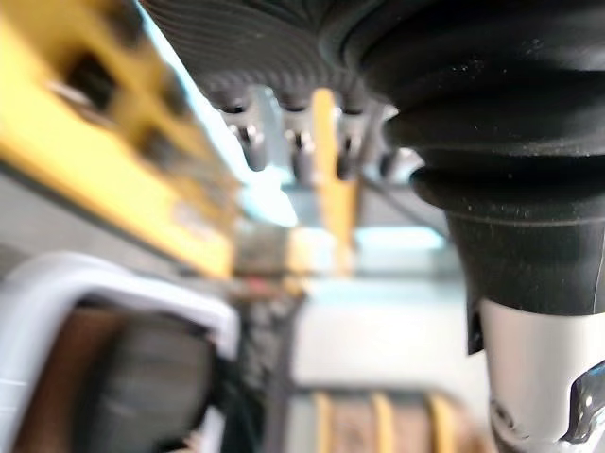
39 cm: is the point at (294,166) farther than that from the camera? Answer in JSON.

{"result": false}

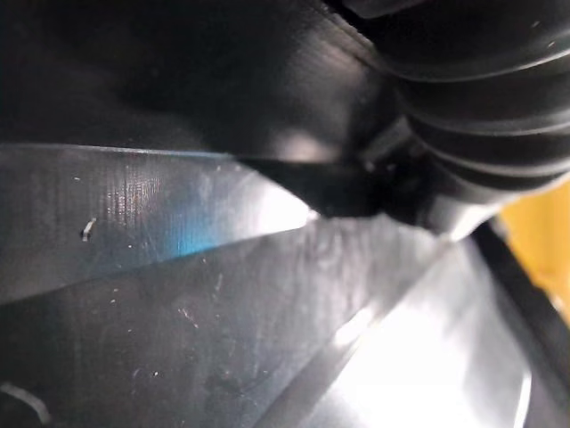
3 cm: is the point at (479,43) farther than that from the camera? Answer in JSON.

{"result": true}

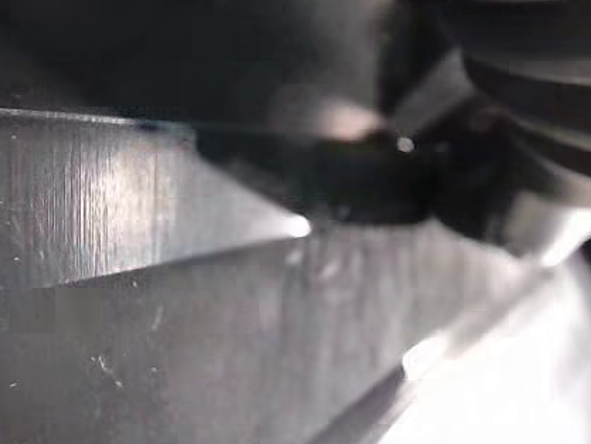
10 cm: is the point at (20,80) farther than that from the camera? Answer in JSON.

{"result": false}

